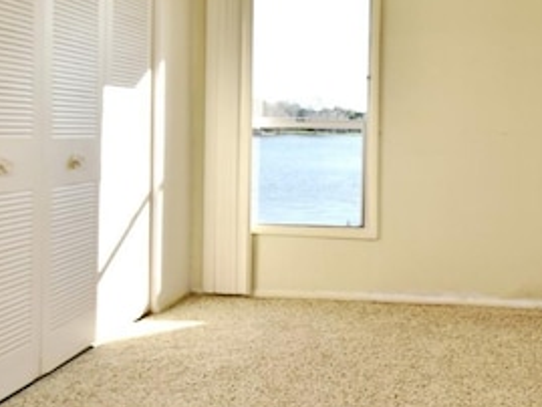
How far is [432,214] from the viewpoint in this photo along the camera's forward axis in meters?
3.85

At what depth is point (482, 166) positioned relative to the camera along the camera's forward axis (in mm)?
3707

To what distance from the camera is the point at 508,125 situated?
3626 mm

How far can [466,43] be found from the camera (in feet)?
12.0

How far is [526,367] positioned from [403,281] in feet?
4.15

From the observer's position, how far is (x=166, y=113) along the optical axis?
3848 millimetres

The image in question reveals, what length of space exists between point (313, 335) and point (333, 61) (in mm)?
1771

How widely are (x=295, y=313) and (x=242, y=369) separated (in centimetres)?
88

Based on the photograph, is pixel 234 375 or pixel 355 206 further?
pixel 355 206

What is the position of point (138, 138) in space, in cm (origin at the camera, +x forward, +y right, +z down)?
(365, -72, -38)

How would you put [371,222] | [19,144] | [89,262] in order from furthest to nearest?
[371,222]
[89,262]
[19,144]

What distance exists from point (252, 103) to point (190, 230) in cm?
96

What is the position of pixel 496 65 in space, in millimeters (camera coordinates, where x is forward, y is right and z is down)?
(3603, 1448, -889)

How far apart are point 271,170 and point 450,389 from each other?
6.85 feet

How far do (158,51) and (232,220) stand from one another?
3.91 ft

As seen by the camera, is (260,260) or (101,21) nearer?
(101,21)

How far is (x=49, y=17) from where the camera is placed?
2.84 meters

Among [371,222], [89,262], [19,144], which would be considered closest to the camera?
[19,144]

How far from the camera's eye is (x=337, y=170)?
4.09m

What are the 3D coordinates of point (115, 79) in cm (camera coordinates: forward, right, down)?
(338, -78, -66)

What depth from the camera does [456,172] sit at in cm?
377

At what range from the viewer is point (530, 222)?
3649 millimetres

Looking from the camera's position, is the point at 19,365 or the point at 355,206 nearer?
the point at 19,365
